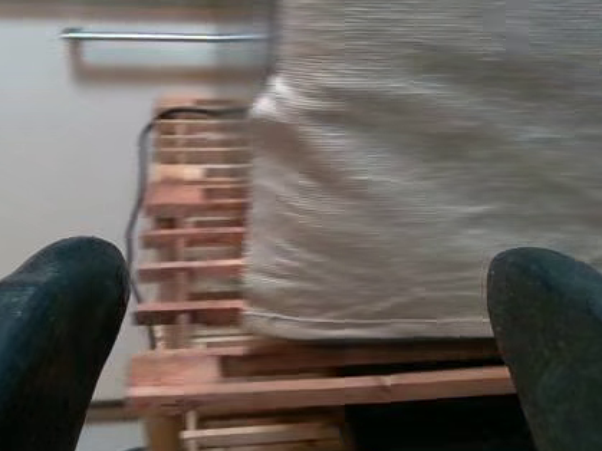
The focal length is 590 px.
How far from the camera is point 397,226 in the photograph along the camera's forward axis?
11.77 inches

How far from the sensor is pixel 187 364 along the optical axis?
1.077ft

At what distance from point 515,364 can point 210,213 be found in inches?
16.21

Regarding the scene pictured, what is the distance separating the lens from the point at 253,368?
1.092ft

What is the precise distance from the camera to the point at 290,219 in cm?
29.0

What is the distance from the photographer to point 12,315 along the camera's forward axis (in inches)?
2.63

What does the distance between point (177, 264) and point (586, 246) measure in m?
0.26

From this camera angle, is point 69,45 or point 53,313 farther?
point 69,45

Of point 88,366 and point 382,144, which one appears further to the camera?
point 382,144

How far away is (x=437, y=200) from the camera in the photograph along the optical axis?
0.29 metres

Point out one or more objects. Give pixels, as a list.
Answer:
- black cable (141,173)

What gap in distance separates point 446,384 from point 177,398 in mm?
157

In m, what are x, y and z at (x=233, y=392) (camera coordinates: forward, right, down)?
(0.320, -0.037, 0.092)

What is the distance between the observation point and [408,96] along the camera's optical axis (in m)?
0.26

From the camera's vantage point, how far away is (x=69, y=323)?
0.07m

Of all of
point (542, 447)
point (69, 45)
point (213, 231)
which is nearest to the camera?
point (542, 447)

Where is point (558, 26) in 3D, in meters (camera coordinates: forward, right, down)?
(0.257, 0.110, -0.086)

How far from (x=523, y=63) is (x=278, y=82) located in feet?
0.36
